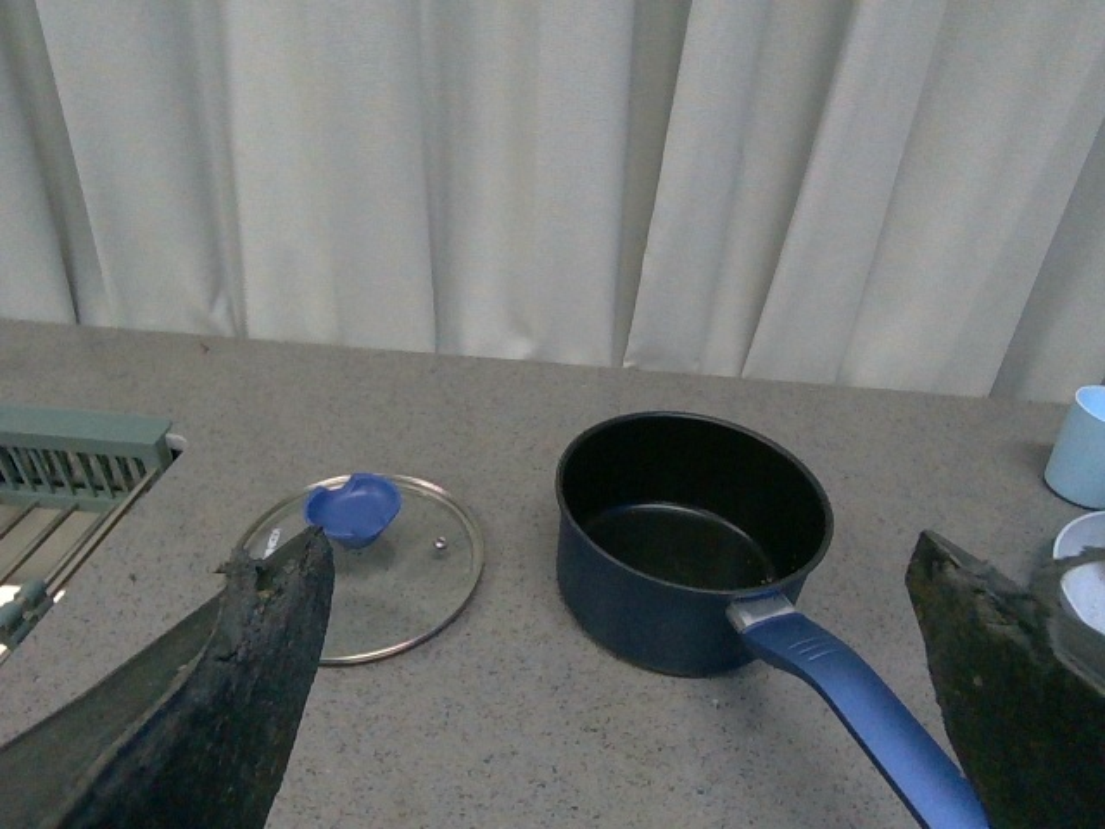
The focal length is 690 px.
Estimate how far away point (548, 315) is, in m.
0.700
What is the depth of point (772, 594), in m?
0.368
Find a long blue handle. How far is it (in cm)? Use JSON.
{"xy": [791, 643], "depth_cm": 33.1}
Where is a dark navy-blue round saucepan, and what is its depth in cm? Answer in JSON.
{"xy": [696, 527], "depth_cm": 51.3}
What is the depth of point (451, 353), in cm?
74.4
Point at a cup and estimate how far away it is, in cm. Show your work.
Location: (1076, 467)
Edges: (1074, 398), (1074, 503)
Size in pixels = 503 − 398 = 105 px
Actual size ≈ 9.0 cm
Depth = focal length × actual size ÷ size in pixels = 690 × 9.0 ÷ 105 = 59.1 cm
